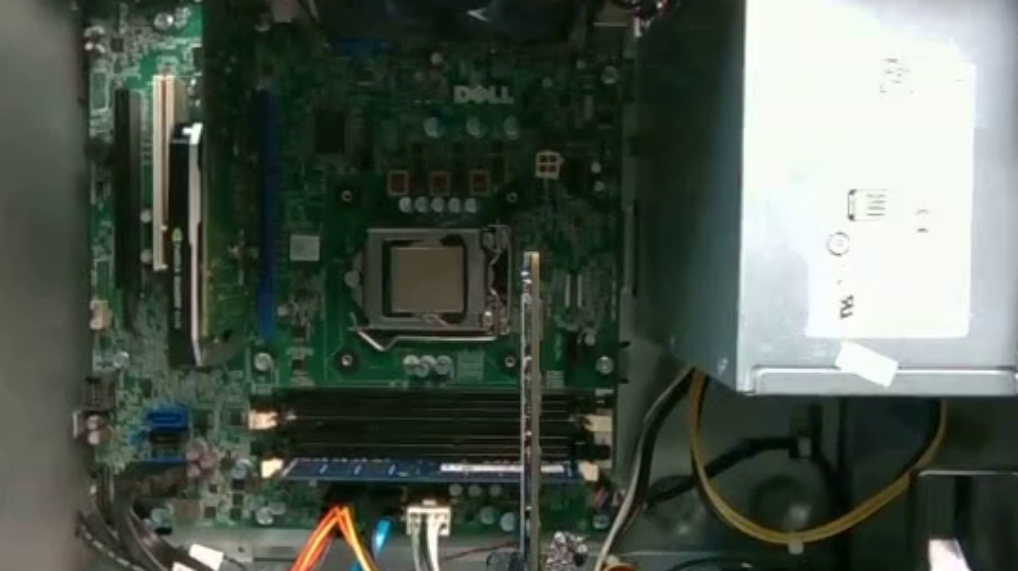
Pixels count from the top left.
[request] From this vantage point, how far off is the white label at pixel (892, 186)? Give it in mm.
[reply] roughly 200 mm
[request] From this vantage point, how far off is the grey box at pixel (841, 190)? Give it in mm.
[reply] roughly 201 mm
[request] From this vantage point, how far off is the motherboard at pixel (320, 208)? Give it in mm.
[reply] roughly 344 mm
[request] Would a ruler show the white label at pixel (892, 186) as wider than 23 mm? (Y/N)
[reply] Y
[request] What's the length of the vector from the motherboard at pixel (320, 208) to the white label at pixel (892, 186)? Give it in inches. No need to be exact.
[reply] roughly 9 in
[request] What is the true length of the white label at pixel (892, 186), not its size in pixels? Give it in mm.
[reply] roughly 76 mm
